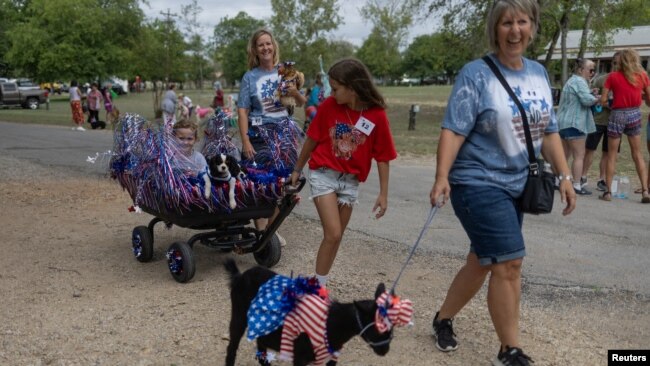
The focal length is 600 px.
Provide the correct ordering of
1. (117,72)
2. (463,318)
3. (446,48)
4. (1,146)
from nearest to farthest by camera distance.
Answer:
(463,318) → (1,146) → (446,48) → (117,72)

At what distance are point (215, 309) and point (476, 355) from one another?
1834mm

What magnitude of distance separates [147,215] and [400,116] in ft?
67.9

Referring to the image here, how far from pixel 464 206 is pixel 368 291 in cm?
171

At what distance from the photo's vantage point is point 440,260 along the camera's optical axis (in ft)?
18.1

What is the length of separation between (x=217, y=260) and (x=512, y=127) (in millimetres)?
3271

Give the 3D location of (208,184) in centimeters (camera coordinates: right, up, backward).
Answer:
(-90, -1, -465)

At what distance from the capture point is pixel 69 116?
29.1m

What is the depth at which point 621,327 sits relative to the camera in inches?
158

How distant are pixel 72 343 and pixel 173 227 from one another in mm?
3089

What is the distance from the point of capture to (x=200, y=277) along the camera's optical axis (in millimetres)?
5043

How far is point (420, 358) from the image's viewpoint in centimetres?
357

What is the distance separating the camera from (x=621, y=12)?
21.7 metres

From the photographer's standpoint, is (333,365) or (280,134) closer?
(333,365)

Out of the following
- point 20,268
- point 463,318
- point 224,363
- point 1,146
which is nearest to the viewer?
point 224,363

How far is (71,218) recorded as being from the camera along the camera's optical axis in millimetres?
7270

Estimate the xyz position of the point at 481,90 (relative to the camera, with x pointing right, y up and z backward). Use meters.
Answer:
(0.80, 0.47, -3.08)

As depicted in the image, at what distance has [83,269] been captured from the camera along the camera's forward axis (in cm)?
531

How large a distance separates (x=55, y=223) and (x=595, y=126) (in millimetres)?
7339

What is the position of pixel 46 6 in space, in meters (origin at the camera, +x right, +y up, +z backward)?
(-23.36, 14.81, -50.44)

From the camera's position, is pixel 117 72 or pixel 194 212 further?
pixel 117 72

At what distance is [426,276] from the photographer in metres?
5.04

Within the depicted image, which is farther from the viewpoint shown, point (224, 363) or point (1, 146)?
point (1, 146)
